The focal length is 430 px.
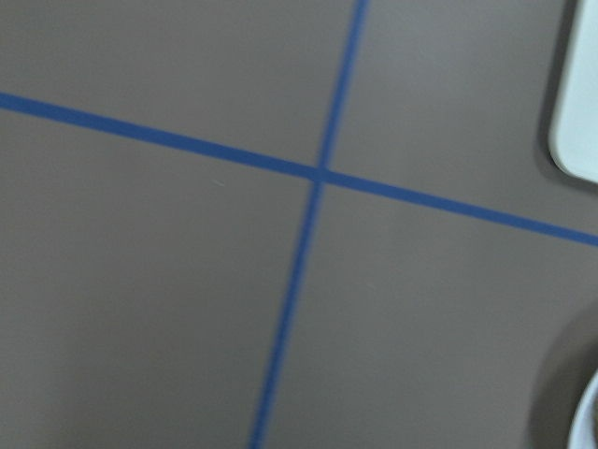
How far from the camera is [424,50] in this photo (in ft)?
1.122

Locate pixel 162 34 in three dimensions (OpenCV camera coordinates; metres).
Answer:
(-0.091, -0.128, 0.289)

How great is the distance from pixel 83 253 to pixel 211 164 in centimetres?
10.2

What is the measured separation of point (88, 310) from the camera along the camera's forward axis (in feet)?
0.942

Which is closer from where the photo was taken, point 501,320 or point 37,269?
point 37,269

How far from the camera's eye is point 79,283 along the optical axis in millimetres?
285

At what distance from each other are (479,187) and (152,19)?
27.9 cm

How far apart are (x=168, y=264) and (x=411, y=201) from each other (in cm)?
19.1

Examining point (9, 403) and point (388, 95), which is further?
point (388, 95)

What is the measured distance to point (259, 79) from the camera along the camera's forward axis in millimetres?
308

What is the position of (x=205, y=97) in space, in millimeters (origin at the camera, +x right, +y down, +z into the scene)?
(-65, -89, 299)

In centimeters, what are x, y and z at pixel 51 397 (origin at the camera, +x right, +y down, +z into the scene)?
(-16.3, 11.2, 28.5)

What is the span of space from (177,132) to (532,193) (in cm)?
29.9

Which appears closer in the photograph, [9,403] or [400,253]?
[9,403]

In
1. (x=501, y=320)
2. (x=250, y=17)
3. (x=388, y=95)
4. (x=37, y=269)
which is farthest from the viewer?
(x=501, y=320)

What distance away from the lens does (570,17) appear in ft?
1.243

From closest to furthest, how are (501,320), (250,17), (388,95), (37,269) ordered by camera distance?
1. (37,269)
2. (250,17)
3. (388,95)
4. (501,320)

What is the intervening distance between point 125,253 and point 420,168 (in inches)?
8.99

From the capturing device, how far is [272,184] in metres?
0.315

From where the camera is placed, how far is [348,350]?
1.110ft

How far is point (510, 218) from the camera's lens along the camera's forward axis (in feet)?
1.224

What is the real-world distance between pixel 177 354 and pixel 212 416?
0.054 metres

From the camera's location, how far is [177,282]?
0.302m
